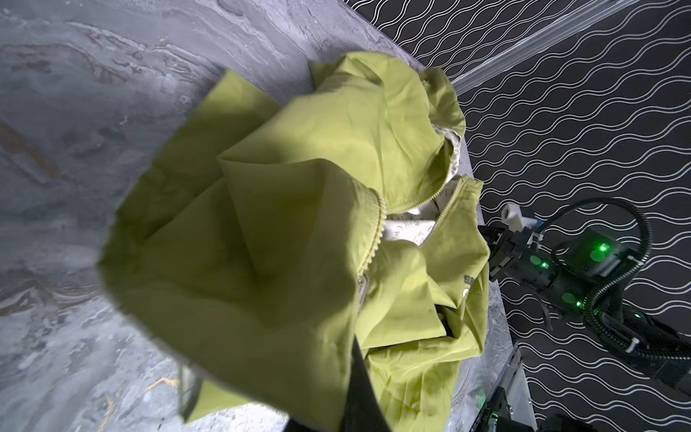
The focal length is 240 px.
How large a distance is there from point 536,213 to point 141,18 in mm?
826

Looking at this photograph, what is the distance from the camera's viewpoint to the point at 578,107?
0.579 meters

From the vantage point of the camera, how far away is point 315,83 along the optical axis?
320mm

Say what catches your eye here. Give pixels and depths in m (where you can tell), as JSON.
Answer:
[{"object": "fabric", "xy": [280, 243]}, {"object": "open zipper teeth", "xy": [377, 231], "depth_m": 0.122}]

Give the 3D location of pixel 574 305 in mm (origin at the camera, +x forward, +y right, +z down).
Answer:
(358, 350, 141)

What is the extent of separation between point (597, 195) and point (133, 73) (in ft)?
2.764

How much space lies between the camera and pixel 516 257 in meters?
0.387

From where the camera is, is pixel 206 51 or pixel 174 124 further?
pixel 206 51

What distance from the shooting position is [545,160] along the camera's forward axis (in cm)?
62.2

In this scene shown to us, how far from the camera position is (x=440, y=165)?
41.7cm

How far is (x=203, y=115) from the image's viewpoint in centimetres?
21.0

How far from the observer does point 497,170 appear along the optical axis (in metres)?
0.701

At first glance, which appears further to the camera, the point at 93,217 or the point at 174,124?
the point at 174,124

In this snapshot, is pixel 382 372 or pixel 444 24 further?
pixel 444 24

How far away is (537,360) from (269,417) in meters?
0.734

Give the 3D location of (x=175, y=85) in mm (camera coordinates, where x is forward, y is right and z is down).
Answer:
(206, -141, -95)

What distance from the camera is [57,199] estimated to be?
147 millimetres

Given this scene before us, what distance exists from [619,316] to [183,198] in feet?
1.756
